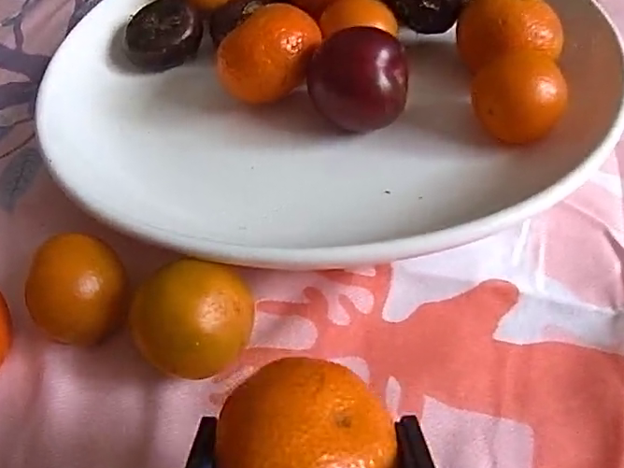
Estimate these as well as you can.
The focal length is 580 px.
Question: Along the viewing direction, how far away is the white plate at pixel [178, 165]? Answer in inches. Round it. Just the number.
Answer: 9

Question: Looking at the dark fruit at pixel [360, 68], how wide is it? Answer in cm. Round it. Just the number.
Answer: 4

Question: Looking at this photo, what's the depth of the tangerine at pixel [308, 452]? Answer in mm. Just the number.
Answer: 99

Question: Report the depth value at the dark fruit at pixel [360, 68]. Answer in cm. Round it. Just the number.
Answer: 19

